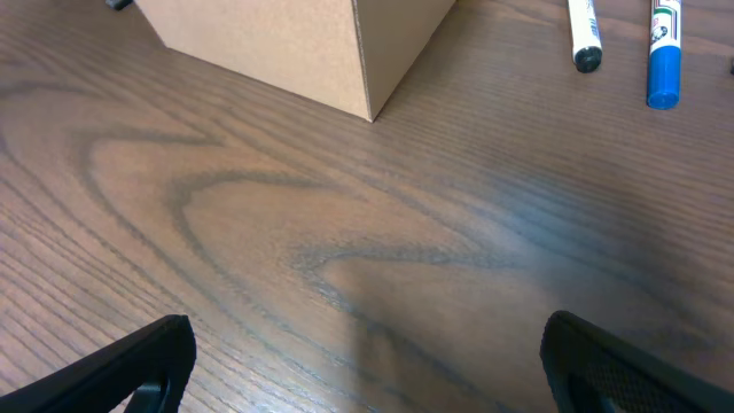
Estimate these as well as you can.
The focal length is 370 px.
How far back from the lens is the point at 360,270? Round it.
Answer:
About 0.19 m
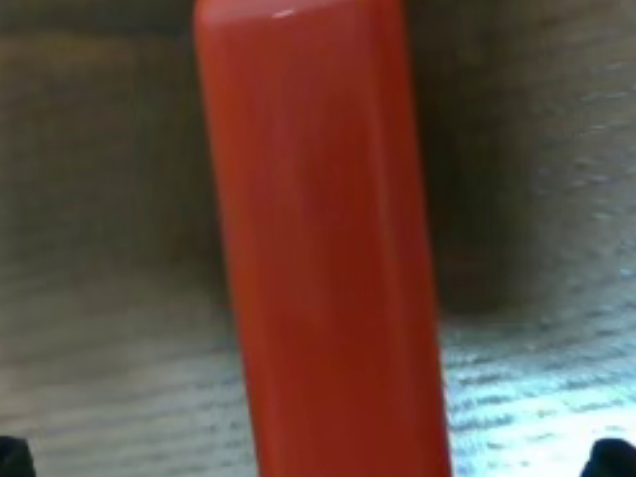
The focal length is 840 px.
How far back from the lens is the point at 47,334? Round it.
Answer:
About 0.13 m
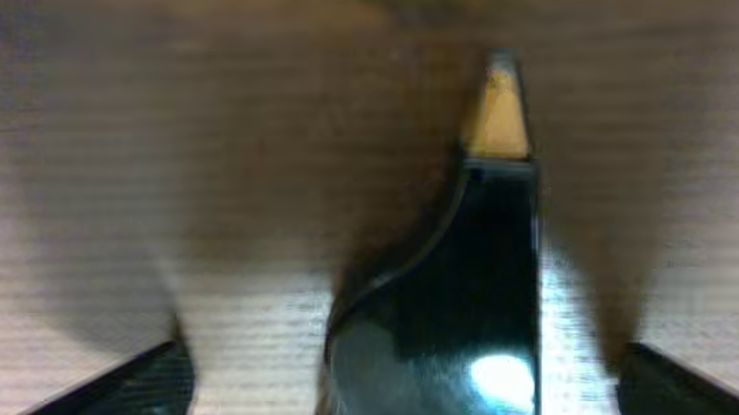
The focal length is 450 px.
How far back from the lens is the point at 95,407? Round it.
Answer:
About 0.07 m
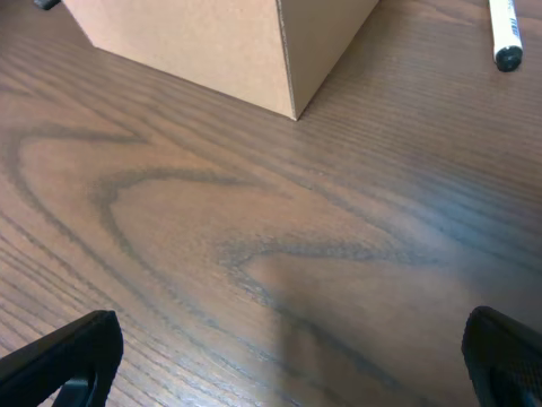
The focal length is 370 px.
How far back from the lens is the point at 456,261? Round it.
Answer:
About 0.18 m
